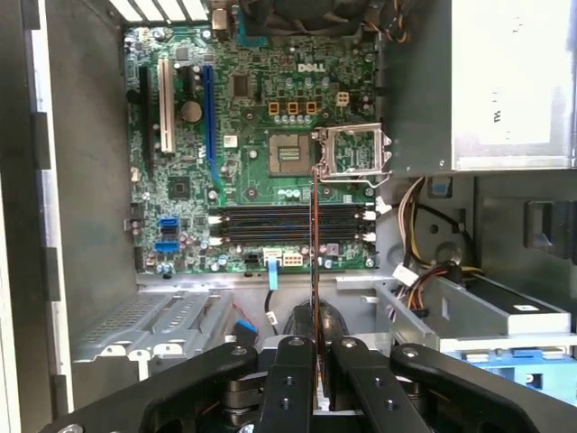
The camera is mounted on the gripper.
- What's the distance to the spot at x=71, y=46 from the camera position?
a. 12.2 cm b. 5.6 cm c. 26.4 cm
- c.
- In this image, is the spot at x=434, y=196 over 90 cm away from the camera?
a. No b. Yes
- a.
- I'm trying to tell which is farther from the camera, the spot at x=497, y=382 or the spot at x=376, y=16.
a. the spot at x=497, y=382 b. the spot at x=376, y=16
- b.
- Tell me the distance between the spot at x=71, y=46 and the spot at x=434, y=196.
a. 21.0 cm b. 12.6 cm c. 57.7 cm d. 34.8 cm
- d.
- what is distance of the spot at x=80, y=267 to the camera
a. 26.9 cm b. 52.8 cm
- a.
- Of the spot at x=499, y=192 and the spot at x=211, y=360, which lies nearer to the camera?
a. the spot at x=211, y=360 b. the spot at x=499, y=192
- a.
